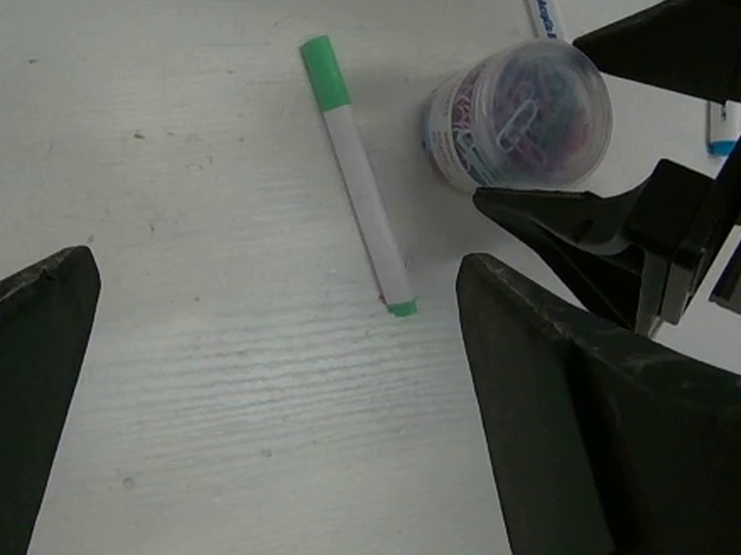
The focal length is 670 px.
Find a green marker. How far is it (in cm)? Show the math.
Pixel: (328, 80)
Edges: (313, 39), (405, 316)
Apparent size = sqrt((405 - 313)**2 + (316 - 39)**2) = 292 px
True size ~ 12.2 cm
Depth = focal length * true size / apparent size = 670 * 12.2 / 292 = 28.0 cm
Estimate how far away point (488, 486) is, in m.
0.297
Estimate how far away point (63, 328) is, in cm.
13.2
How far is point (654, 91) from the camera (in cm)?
33.7
